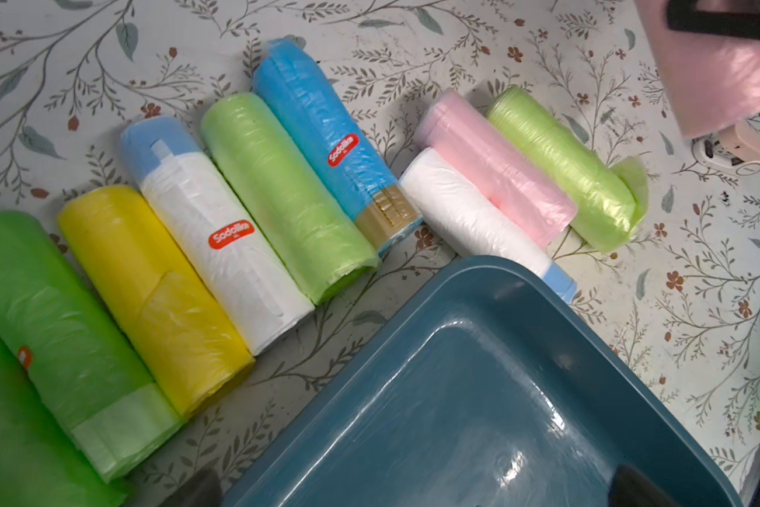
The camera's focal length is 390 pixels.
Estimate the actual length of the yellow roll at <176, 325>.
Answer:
Approximately 12.7 cm.
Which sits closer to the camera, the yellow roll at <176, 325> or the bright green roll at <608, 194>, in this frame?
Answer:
It's the yellow roll.
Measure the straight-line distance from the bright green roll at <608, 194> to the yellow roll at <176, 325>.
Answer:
Roughly 30.5 cm.
